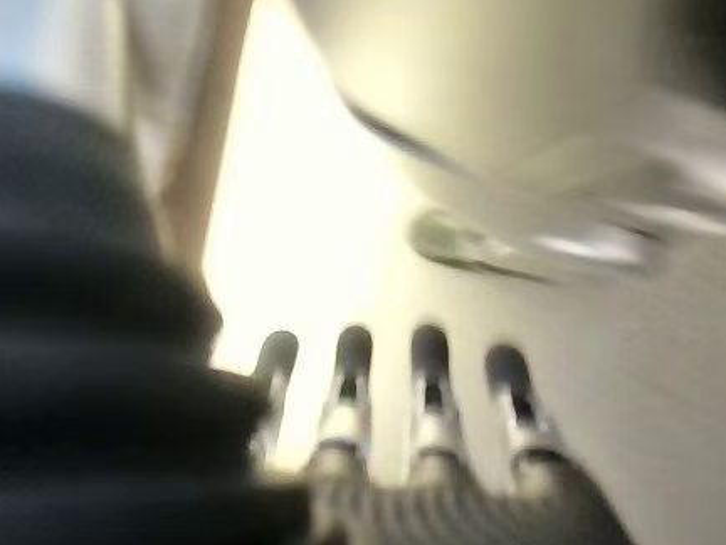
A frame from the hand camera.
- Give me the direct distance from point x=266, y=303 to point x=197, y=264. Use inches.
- Estimated: 3.6 inches.
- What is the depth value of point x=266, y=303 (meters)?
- It's about 0.621 meters away.
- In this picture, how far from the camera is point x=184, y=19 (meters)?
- Depth: 0.453 meters.
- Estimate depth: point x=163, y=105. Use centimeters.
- It's 47.2 centimeters away.
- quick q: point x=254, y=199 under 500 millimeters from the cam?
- No.
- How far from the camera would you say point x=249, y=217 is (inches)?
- The camera is 24.5 inches from point x=249, y=217.
